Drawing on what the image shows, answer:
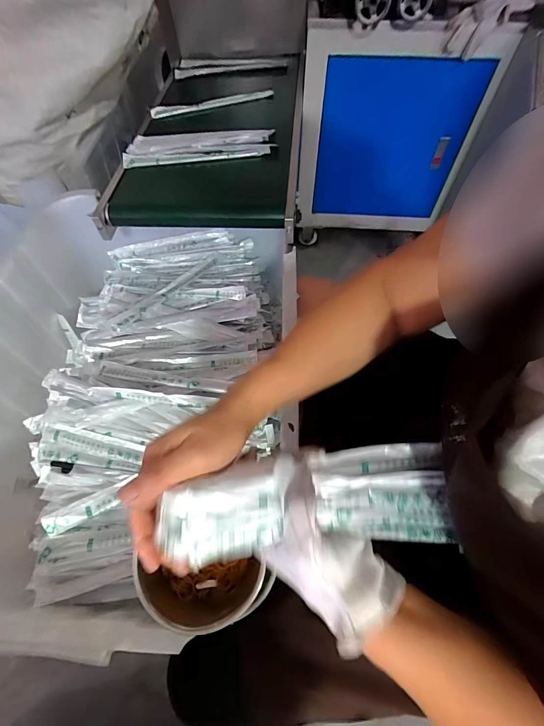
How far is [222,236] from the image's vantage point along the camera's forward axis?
73.9 cm

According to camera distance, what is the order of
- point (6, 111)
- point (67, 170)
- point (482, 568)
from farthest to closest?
1. point (67, 170)
2. point (6, 111)
3. point (482, 568)

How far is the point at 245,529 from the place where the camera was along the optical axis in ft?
0.742

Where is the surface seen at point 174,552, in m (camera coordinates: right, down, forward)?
(-0.061, 0.119, 0.215)

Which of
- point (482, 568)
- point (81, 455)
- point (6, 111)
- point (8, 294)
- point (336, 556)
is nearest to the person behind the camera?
point (482, 568)

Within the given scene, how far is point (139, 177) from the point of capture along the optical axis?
2.190 feet

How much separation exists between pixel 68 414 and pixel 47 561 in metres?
0.178

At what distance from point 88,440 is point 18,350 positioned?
280 mm

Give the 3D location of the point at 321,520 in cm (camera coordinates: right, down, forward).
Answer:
(3.6, 11.2, 24.5)

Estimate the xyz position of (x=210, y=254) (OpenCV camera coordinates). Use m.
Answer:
(-0.131, -0.230, 0.728)

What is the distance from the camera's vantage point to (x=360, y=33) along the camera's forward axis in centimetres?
70.8

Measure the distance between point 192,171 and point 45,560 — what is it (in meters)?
0.672

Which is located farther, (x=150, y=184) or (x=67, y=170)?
(x=67, y=170)

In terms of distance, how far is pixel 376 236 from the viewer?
3.912 ft

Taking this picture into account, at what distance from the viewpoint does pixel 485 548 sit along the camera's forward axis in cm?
20.2

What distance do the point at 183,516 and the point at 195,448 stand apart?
1.67 inches

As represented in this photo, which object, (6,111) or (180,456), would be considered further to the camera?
(6,111)

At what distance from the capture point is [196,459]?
0.233m

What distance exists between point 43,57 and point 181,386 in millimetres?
659

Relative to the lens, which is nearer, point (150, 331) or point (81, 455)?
point (81, 455)

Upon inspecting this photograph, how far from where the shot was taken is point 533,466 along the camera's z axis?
0.176 metres

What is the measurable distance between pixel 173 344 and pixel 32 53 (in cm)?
57.6

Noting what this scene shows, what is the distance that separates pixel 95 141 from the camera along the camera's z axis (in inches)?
31.32
